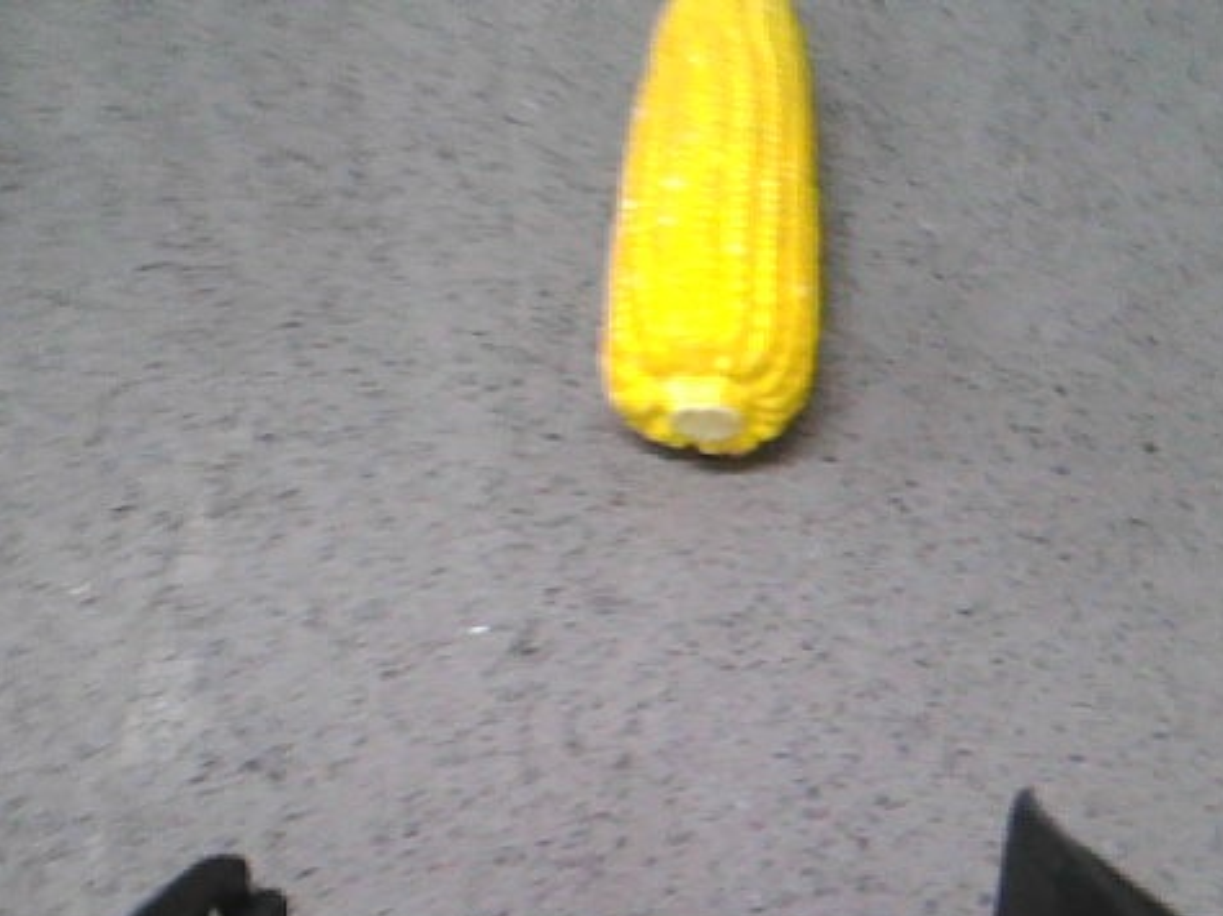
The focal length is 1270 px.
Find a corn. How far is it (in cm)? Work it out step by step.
Pixel: (710, 290)
Opposite edges: (617, 217), (816, 232)
Apparent size = √((816 - 617)² + (232 - 217)²) = 200 px
Real size ≈ 4.9 cm
Depth = focal length × real size / apparent size = 1270 × 4.9 / 200 = 31.1 cm
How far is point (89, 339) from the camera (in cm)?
33.1
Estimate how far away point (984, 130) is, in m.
0.390
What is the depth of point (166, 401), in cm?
32.2
